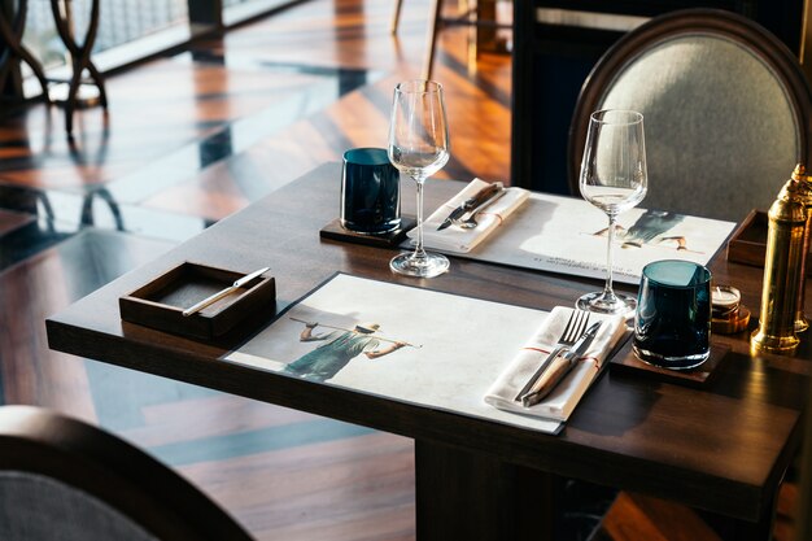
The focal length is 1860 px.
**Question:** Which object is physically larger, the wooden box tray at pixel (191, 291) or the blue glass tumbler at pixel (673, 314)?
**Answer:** wooden box tray

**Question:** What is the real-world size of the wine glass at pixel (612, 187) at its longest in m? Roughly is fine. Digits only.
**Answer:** 0.2

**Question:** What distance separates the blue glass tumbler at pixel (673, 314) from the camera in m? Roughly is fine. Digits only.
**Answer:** 1.9

